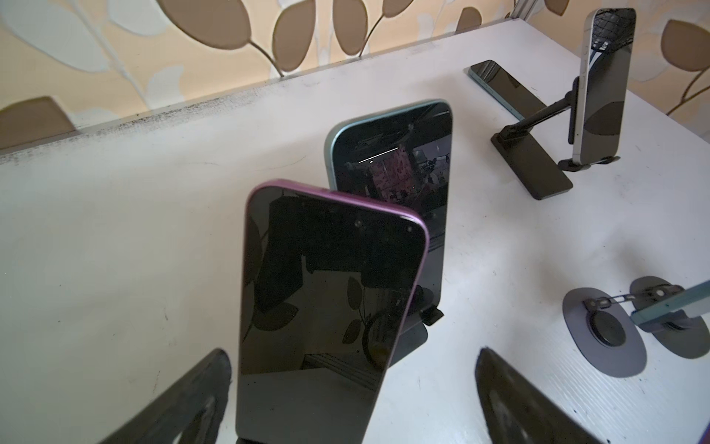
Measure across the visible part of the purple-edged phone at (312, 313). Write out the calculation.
Physical size: about 7.0 cm
Opposite edges: (240, 310), (405, 318)
Size in pixels = sqrt((405 - 240)^2 + (318 - 310)^2) = 165 px
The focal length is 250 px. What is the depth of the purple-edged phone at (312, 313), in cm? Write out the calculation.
Distance from the camera = focal length * physical size / size in pixels = 250 * 7.0 / 165 = 10.6 cm
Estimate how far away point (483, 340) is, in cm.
23.9
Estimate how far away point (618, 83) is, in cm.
27.7
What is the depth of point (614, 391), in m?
0.23
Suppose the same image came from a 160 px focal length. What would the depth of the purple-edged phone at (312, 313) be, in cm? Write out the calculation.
Distance from the camera = focal length * physical size / size in pixels = 160 * 7.0 / 165 = 6.8 cm
